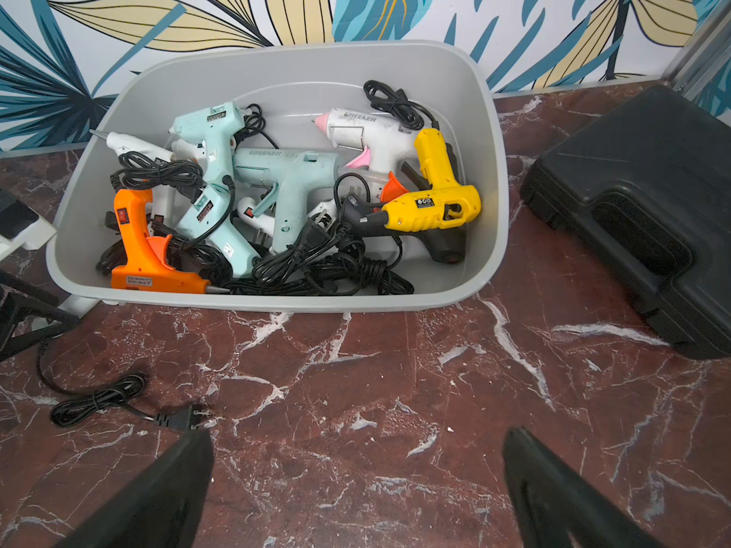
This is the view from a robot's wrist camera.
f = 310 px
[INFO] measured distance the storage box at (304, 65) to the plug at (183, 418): 423 millimeters.
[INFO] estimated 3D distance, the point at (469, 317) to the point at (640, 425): 170 millimeters.
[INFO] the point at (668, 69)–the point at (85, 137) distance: 935 millimeters.
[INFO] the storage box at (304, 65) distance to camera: 410 millimeters.
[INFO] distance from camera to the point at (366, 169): 404 millimeters.
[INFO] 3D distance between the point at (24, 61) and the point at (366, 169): 491 millimeters.
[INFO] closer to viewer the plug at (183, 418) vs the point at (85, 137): The plug at (183, 418).
